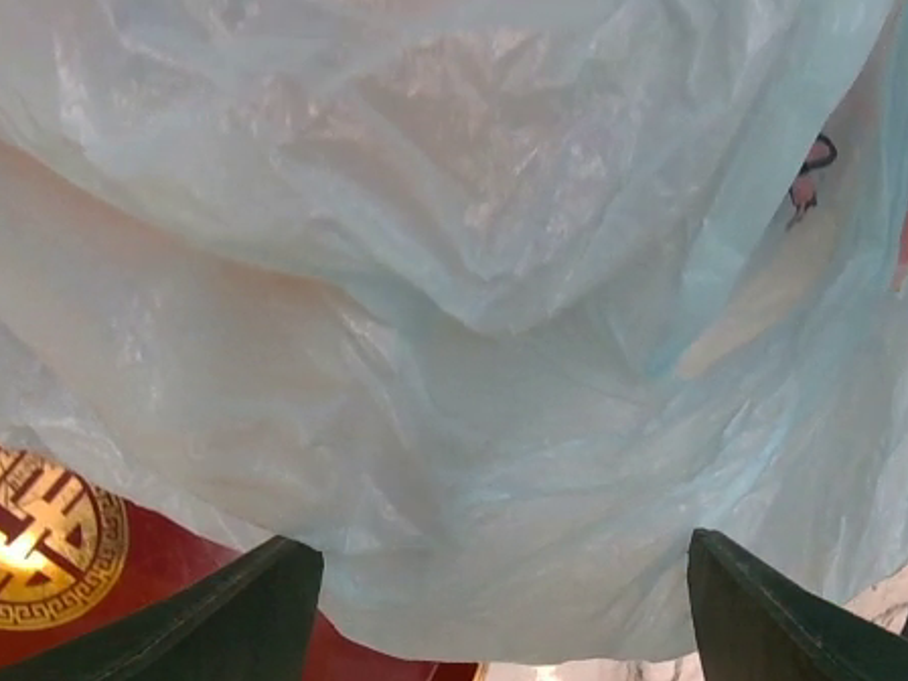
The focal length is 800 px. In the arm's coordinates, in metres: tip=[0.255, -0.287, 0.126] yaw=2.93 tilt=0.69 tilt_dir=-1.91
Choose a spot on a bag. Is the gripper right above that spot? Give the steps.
Bag: at (410, 264)
Spot straight below the gripper: (500, 547)
Error right in the image ≈ -0.014 m
Error up in the image ≈ 0.051 m
Image right, in the arm's axes = (cos(yaw), sin(yaw)) = (cos(2.93), sin(2.93)) = (-0.978, 0.210)
Image up, in the arm's axes = (-sin(yaw), cos(yaw)) = (-0.210, -0.978)
Move = error right × image right + error up × image up = -0.014 × (-0.978, 0.210) + 0.051 × (-0.210, -0.978) = (0.003, -0.053) m
Goal = tip + move = (0.255, -0.287) + (0.003, -0.053) = (0.258, -0.340) m
Length of the move = √(0.003² + (-0.053)²) = 0.053 m
Lined up (within 0.02 m)? 0.053 ≥ 0.02, so no
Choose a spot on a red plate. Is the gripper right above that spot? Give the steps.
Red plate: at (13, 558)
Spot straight below the gripper: (500, 547)
Error right in the image ≈ -0.147 m
Error up in the image ≈ -0.032 m
Image right, in the arm's axes = (cos(yaw), sin(yaw)) = (cos(2.93), sin(2.93)) = (-0.978, 0.210)
Image up, in the arm's axes = (-sin(yaw), cos(yaw)) = (-0.210, -0.978)
Move = error right × image right + error up × image up = -0.147 × (-0.978, 0.210) + (-0.032) × (-0.210, -0.978) = (0.150, 0.000) m
Goal = tip + move = (0.255, -0.287) + (0.150, 0.000) = (0.405, -0.287) m
Length of the move = √(0.150² + 0.000²) = 0.150 m
Lined up (within 0.02 m)? 0.150 ≥ 0.02, so no
